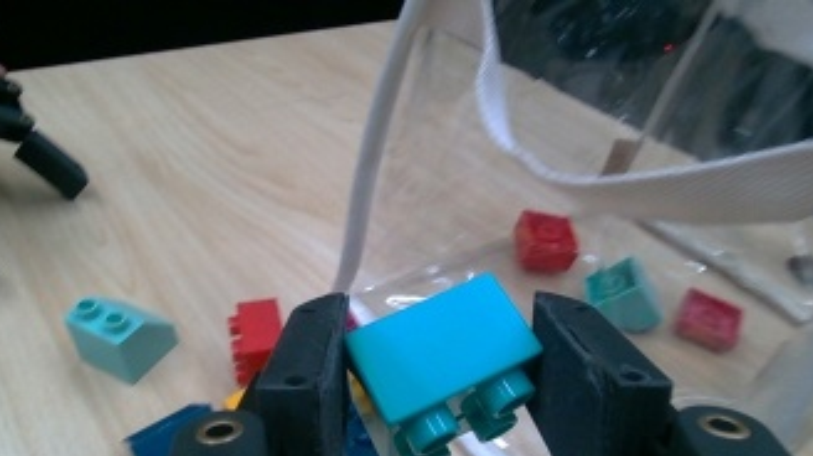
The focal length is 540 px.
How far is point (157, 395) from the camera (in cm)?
24.5
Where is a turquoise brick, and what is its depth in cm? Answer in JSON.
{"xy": [437, 355], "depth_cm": 9.1}
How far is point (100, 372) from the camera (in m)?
0.250
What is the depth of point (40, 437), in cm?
22.4
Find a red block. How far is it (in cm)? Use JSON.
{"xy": [544, 234], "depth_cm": 32.6}
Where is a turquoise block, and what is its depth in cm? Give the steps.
Pixel: (125, 338)
Opposite edges: (102, 370), (132, 305)
Apparent size = √((132 - 102)² + (370 - 305)²) = 72 px
Actual size ≈ 3.2 cm
Distance = focal length · actual size / apparent size = 540 · 3.2 / 72 = 24.0 cm
